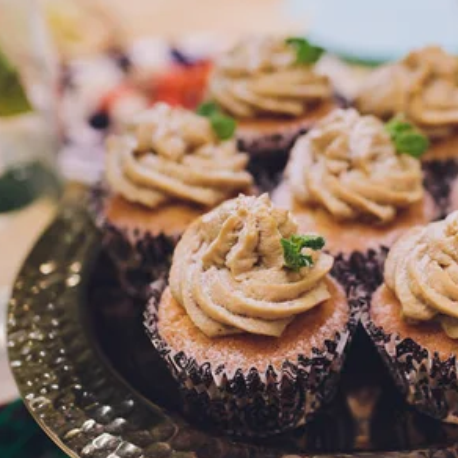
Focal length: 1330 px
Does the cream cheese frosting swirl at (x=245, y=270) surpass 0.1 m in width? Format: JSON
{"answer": false}

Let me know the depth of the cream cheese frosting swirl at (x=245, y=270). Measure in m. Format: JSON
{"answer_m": 0.458}

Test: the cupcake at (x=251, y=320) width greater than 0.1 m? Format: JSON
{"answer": false}

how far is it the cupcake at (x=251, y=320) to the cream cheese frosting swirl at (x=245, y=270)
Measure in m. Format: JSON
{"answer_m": 0.019}

